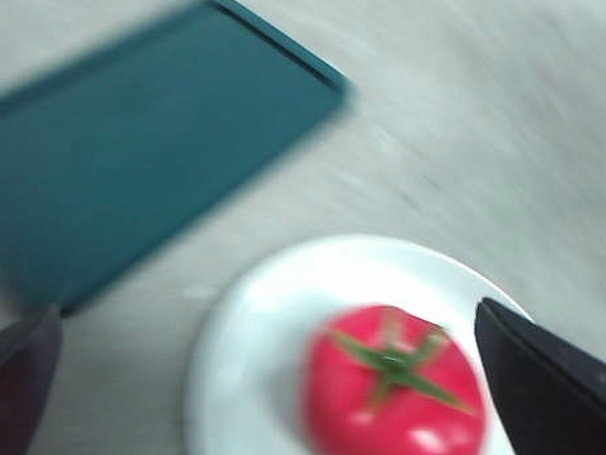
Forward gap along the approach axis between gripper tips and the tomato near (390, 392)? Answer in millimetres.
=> 89 millimetres
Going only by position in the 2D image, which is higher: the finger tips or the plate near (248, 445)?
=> the finger tips
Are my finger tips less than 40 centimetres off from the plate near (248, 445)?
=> yes
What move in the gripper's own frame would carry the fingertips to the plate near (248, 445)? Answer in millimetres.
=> left: 11 millimetres, down: 146 millimetres and forward: 115 millimetres
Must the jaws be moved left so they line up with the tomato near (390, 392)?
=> no
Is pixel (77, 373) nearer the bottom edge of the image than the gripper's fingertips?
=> yes
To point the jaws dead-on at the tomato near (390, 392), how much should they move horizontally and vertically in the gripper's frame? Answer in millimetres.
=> right: 47 millimetres and down: 95 millimetres
